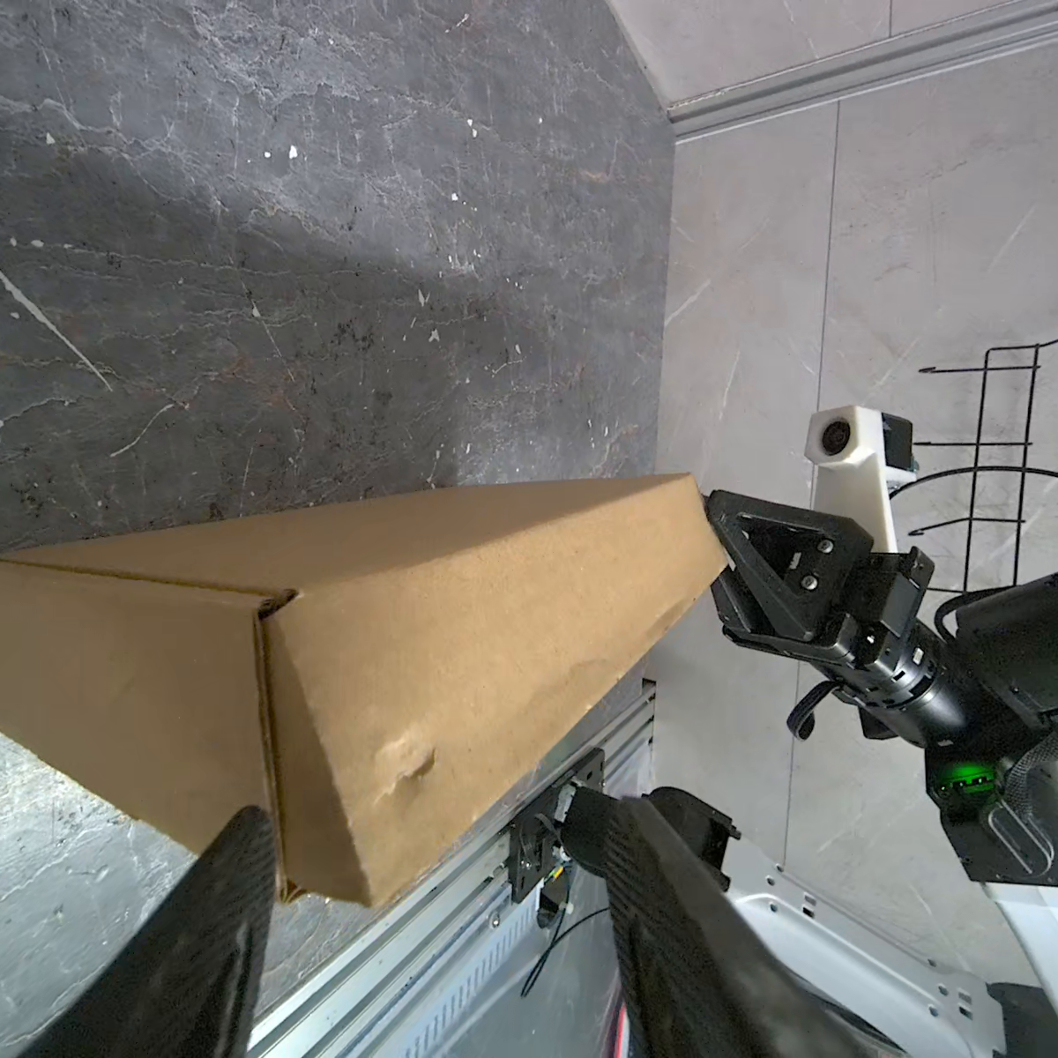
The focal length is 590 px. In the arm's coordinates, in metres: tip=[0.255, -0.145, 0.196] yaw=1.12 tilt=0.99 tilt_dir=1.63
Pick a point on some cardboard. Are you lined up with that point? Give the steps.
Cardboard: pixel (341, 666)
Spot straight below the gripper: (360, 809)
Gap right in the image ≈ 0.003 m
Gap up in the image ≈ 0.022 m
Image right, in the arm's axes = (cos(yaw), sin(yaw)) = (cos(1.12), sin(1.12)) = (0.436, 0.900)
Image up, in the arm's axes = (-sin(yaw), cos(yaw)) = (-0.900, 0.436)
Move = gap right × image right + gap up × image up = 0.003 × (0.436, 0.900) + 0.022 × (-0.900, 0.436) = (-0.018, 0.012) m
Goal = tip + move = (0.255, -0.145) + (-0.018, 0.012) = (0.237, -0.133) m
Distance to move = √((-0.018)² + 0.012²) = 0.022 m
Lined up (within 0.02 m)? 0.022 ≥ 0.02, so no
